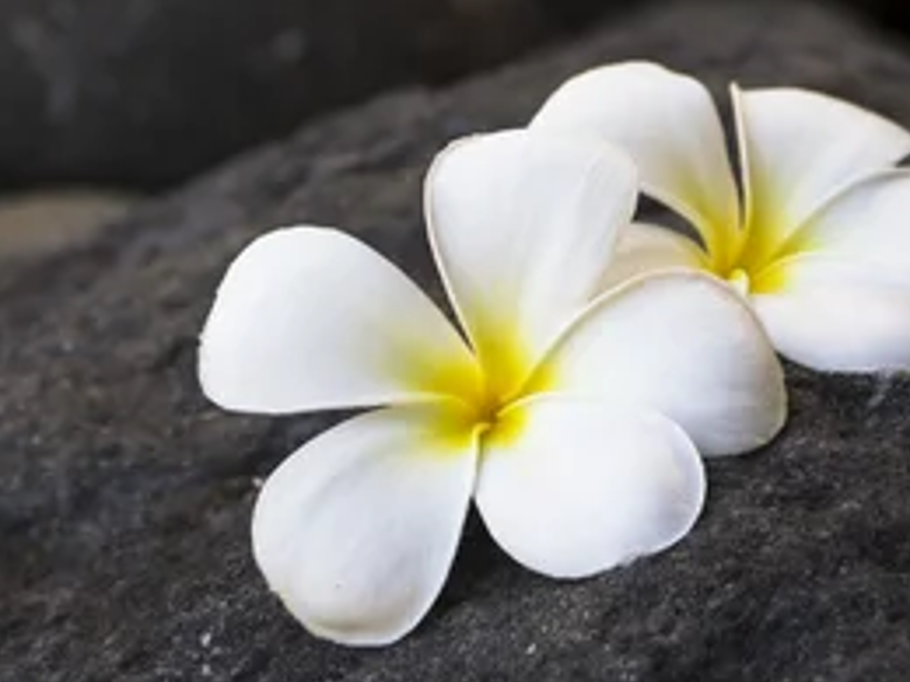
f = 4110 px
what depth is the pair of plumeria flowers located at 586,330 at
19.5 inches
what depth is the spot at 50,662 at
20.5 inches
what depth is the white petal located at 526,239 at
19.6 inches
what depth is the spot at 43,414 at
22.4 inches
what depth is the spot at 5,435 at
22.3 inches
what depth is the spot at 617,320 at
19.5 inches
